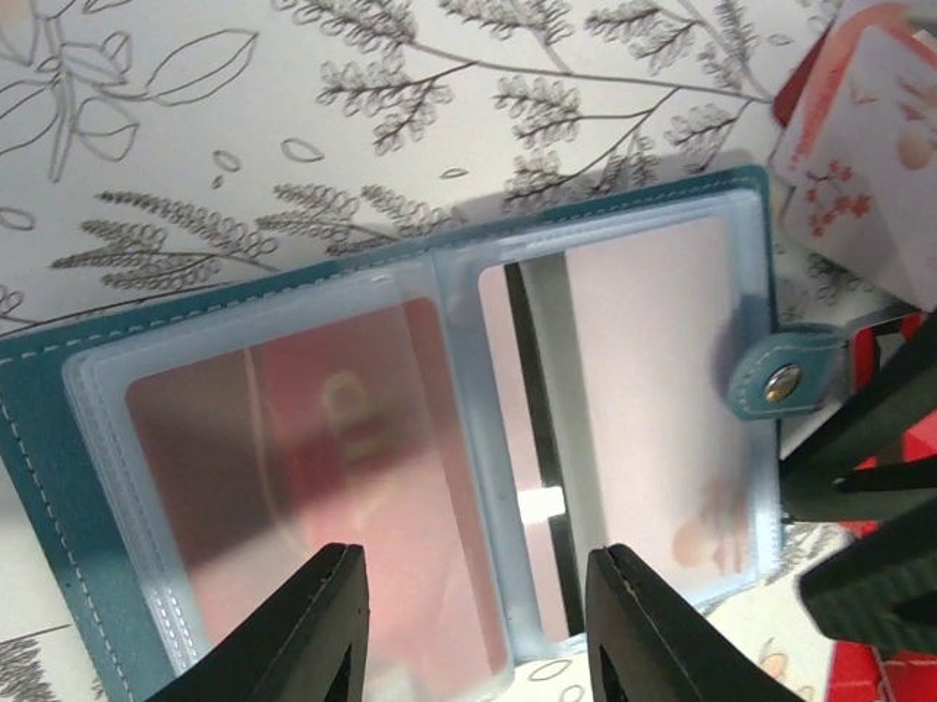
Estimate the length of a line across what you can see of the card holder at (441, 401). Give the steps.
True size ≈ 14.5 cm
Edge pixels: (52, 565), (728, 402)
Size in pixels = √((728 − 52)² + (565 − 402)²) = 695 px
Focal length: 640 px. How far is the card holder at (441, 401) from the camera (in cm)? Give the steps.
Depth = focal length × true size / size in pixels = 640 × 14.5 / 695 = 13.4 cm
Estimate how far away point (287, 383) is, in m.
0.118
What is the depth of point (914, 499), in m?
0.146
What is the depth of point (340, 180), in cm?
11.8
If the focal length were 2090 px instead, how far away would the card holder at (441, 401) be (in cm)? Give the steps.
Depth = focal length × true size / size in pixels = 2090 × 14.5 / 695 = 43.6 cm
